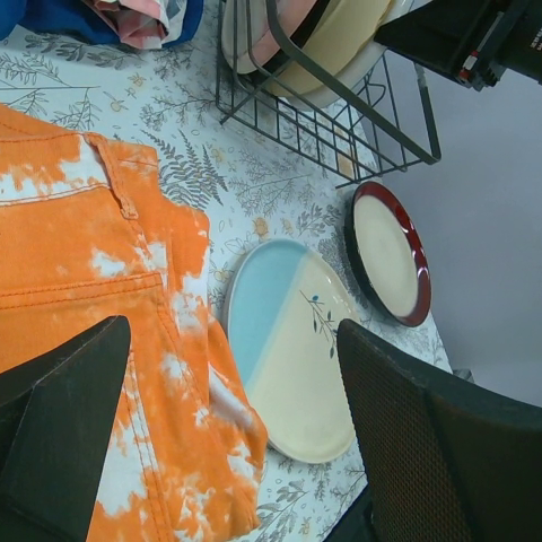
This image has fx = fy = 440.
How far are the pincers' tips from the blue-cream plate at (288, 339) (cm)? No need to be exact.
=> 27
